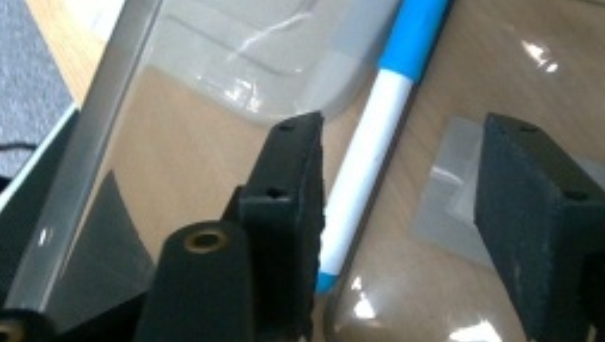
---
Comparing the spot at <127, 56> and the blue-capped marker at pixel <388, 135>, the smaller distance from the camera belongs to the spot at <127, 56>.
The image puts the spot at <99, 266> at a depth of 26.0 centimeters.
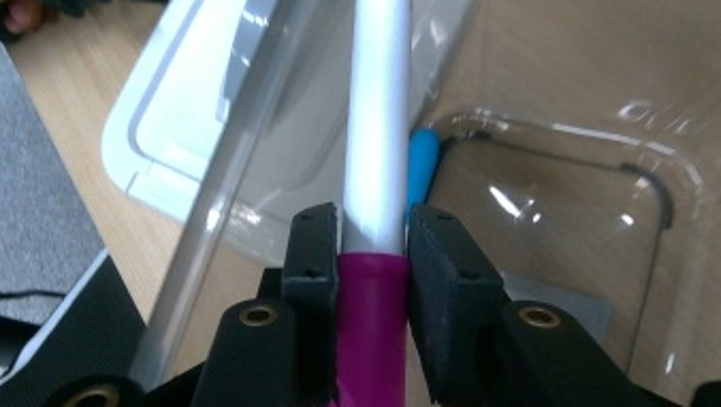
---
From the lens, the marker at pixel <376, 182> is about 10.5 centimeters away.
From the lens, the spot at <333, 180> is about 23.4 centimeters away.
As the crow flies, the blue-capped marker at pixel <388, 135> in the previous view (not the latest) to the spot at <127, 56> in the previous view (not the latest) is 11.8 centimeters.
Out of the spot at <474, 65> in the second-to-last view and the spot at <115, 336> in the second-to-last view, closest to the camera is the spot at <115, 336> in the second-to-last view.
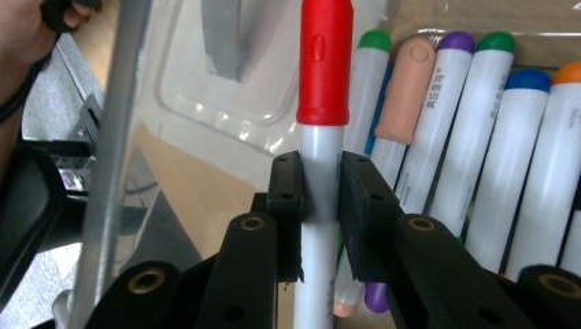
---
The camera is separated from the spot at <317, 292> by 9.9 centimeters.
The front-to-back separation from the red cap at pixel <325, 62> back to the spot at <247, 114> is 10.3 centimeters.
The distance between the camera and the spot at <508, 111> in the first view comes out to 19.6 centimeters.
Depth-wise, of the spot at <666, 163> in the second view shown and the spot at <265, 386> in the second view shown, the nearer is the spot at <265, 386> in the second view shown.
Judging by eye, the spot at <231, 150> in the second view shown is 11.2 centimeters from the camera.
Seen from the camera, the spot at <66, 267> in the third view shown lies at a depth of 139.2 centimeters.
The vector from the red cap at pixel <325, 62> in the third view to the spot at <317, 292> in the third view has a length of 7.4 centimeters.
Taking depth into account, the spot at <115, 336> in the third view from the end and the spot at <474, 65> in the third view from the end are 17.4 centimeters apart.
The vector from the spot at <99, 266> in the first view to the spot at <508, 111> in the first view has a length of 19.9 centimeters.
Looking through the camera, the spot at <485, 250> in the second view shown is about 21.8 centimeters away.
